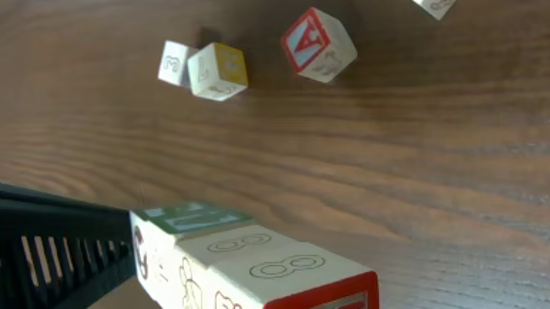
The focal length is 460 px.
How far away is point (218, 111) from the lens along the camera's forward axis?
1.231 ft

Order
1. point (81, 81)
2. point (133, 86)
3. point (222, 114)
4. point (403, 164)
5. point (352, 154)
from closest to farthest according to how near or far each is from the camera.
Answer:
point (403, 164) → point (352, 154) → point (222, 114) → point (133, 86) → point (81, 81)

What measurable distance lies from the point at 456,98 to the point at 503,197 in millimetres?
59

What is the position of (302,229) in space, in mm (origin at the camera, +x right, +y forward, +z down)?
(20, 312, 52)

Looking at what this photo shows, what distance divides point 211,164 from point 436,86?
7.58 inches

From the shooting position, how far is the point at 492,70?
9.28 inches

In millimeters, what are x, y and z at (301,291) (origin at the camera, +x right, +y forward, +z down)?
(6, 98, 30)

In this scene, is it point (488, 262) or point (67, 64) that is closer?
point (488, 262)

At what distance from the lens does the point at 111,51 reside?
487mm

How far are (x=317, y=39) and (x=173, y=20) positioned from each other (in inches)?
7.48

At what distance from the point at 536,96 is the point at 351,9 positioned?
12.8cm

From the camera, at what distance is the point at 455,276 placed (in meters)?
0.240

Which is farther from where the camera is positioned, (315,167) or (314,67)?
(315,167)

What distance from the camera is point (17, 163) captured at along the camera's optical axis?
62.9 centimetres

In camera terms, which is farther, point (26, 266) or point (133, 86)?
point (133, 86)

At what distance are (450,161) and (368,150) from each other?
0.174 feet

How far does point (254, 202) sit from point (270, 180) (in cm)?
2.3

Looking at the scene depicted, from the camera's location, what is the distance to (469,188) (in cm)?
23.9

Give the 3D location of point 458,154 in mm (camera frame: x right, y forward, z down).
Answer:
(100, 244, 0)

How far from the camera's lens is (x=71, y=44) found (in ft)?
1.790

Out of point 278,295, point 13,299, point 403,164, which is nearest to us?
point 278,295

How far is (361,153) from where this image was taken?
0.285m

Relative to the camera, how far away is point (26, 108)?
2.032ft
